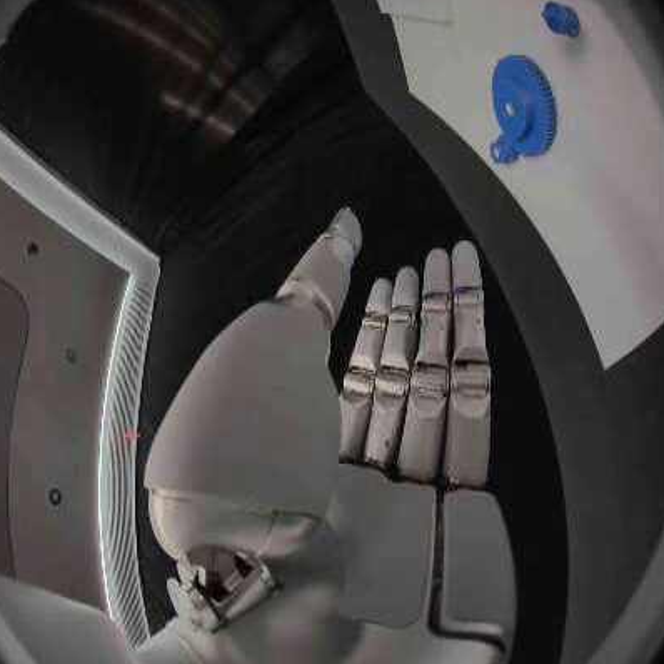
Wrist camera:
Find the distance between the point at (189, 182) and the camera.
a. 0.582 metres
b. 0.304 metres
c. 1.114 metres
d. 2.131 metres
Answer: c.
Nearer to camera: the point at (377, 92), or the point at (127, 334)?
a. the point at (377, 92)
b. the point at (127, 334)
Answer: a.
Can you tell how far the point at (276, 244) is from the camera?
a. 8.245 metres
b. 0.873 metres
c. 1.845 metres
d. 3.900 metres
Answer: b.
Say the depth of the point at (357, 140).
a. 0.558 metres
b. 1.251 metres
c. 0.373 metres
d. 0.836 metres
Answer: d.
hey which is further back, the point at (481, 184) or the point at (216, 276)
a. the point at (216, 276)
b. the point at (481, 184)
Answer: a.
Quick check: how far is the point at (216, 276) from the point at (189, 182)?
a. 1.027 metres
b. 0.367 metres
c. 0.614 metres
d. 1.718 metres
Answer: c.
What is the Euclidean distance between the point at (481, 184) and the point at (127, 334)?
a. 3.338 metres
b. 6.271 metres
c. 1.777 metres
d. 11.781 metres
Answer: c.
